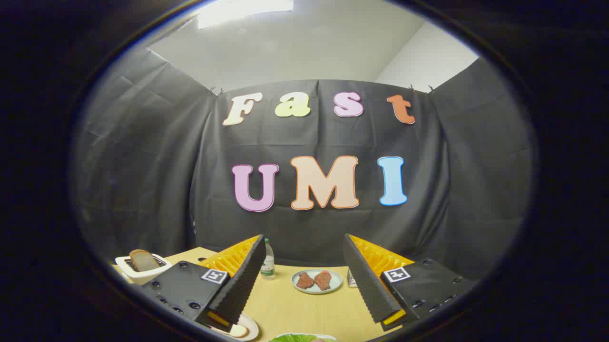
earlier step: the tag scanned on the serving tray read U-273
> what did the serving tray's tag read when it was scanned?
the tray's tag read U-273.
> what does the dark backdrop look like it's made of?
some kind of fabric
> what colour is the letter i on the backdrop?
the letter i is light blue.
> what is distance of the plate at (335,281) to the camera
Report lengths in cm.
47.9cm
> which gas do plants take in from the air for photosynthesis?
carbon dioxide
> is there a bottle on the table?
yes, there is
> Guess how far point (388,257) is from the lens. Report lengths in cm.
8.9cm
